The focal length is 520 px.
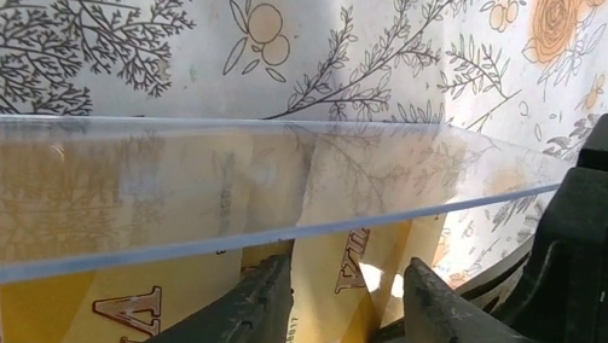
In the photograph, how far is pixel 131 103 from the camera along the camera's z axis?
11.9cm

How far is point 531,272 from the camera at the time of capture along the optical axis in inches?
3.89

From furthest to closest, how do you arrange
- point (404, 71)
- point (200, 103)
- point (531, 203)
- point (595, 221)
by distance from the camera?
point (531, 203) → point (404, 71) → point (200, 103) → point (595, 221)

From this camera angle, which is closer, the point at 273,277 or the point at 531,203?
the point at 273,277

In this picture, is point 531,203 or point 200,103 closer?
point 200,103

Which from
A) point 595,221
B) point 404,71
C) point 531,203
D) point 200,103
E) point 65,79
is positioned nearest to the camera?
point 595,221

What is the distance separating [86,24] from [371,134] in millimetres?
83

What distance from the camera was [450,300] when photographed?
0.103 m

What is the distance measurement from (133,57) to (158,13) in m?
0.011

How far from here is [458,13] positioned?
7.08 inches

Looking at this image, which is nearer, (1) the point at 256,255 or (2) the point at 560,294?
(2) the point at 560,294

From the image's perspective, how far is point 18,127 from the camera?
105 millimetres

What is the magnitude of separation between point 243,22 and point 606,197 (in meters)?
0.090

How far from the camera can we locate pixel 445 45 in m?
0.181

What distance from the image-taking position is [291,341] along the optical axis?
159 millimetres

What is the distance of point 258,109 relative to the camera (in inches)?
5.53

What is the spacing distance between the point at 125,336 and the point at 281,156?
55 mm

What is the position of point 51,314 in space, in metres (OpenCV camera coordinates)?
(-0.051, 0.029, 0.109)

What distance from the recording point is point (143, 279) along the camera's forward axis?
121 mm

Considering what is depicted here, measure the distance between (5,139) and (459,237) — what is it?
7.36 inches

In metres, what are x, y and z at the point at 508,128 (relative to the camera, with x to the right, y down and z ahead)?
(0.092, -0.019, 0.229)

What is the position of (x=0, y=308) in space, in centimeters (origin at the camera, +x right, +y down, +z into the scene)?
(-5.8, 2.6, 10.3)

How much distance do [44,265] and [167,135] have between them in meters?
0.052
